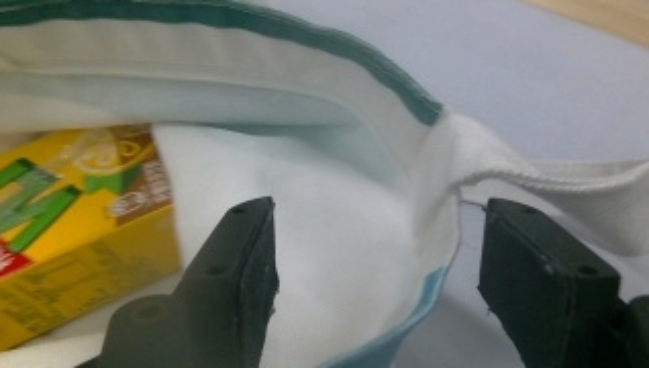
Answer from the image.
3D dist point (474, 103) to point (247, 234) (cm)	17.8
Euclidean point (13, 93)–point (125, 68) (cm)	4.8
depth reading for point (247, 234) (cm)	8.5
